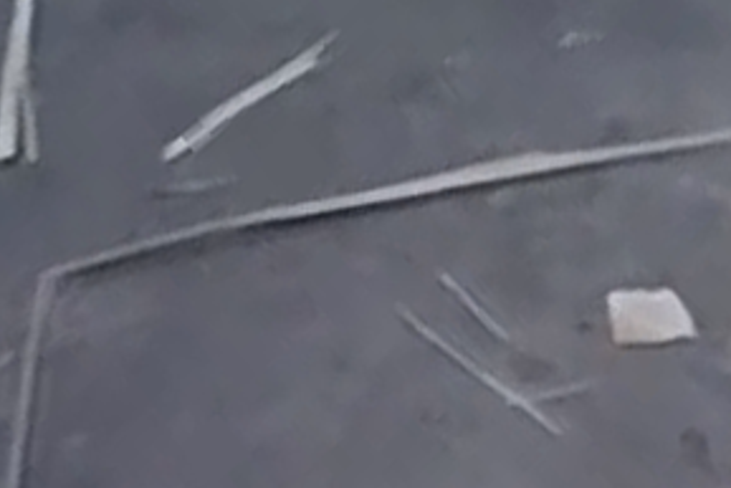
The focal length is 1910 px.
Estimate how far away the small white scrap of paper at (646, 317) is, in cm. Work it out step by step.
Endpoints: (608, 322), (693, 318)
Real span ≈ 4.8 cm
Apparent span = sqrt((693 - 608)^2 + (322 - 318)^2) = 85 px
Distance = focal length * real span / apparent span = 1910 * 4.8 / 85 = 107.9 cm
